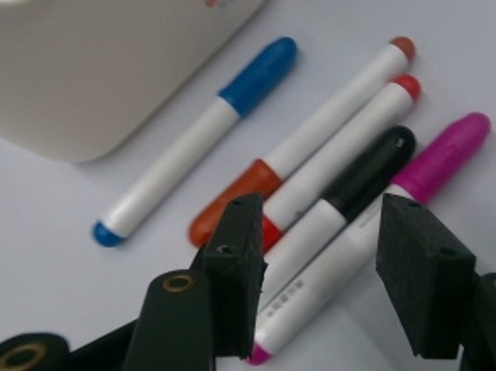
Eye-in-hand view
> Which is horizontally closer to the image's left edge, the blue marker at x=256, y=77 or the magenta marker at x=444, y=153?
the blue marker
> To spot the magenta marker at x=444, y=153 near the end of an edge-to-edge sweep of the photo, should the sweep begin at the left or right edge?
left
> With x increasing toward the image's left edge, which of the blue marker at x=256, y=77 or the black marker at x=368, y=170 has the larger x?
the blue marker
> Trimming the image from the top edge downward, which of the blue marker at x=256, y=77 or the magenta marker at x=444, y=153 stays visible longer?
the magenta marker
